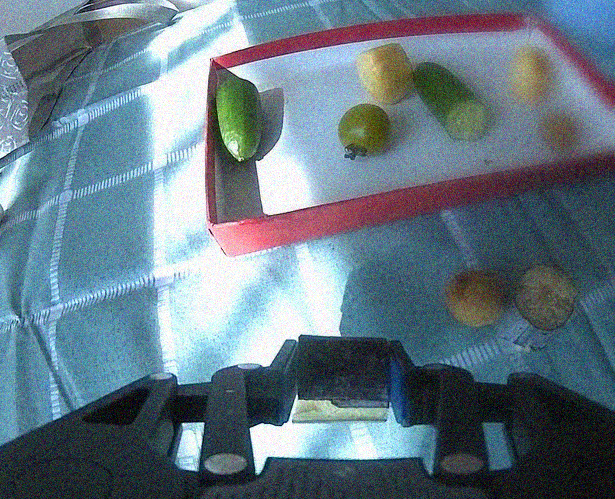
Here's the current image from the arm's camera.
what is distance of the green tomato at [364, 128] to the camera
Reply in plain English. The camera is 24.2 cm from the green tomato at [364, 128].
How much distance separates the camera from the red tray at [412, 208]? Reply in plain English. The depth is 22.6 cm.
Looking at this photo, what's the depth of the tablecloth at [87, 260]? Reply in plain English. 25.6 cm, roughly.
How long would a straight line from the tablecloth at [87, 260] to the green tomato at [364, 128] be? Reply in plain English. They're about 20.9 cm apart.
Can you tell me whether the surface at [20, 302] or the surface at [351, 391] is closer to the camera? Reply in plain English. The nearer one is the surface at [351, 391].
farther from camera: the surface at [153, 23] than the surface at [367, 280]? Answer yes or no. yes
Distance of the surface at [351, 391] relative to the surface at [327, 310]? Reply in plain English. Just about 8.8 cm.
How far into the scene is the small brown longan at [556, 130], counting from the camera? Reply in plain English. It's roughly 23.6 cm from the lens.
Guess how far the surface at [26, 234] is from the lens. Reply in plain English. About 28.2 cm.
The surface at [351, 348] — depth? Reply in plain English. The depth is 13.6 cm.
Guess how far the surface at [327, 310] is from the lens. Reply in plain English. Roughly 21.5 cm from the viewpoint.
